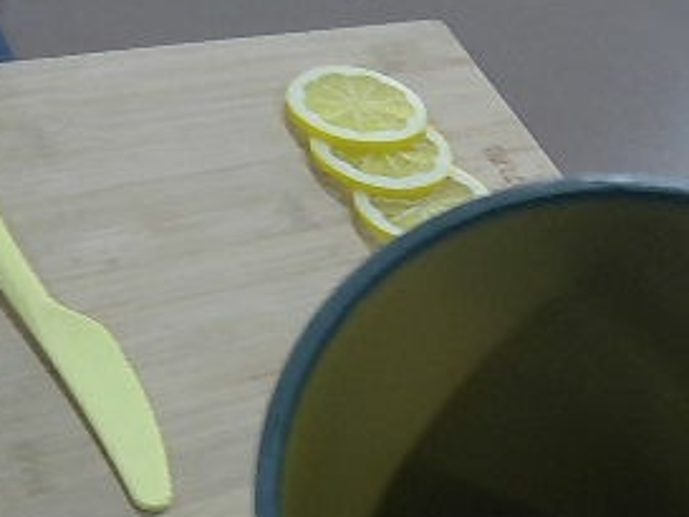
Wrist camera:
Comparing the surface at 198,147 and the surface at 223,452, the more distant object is the surface at 198,147.
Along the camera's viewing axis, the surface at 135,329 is 40.0 cm out.
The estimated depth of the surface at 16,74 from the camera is 46.9 cm.
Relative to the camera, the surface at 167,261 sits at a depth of 42.5 cm.
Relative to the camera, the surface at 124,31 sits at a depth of 52.6 cm.
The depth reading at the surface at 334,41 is 53.9 cm.
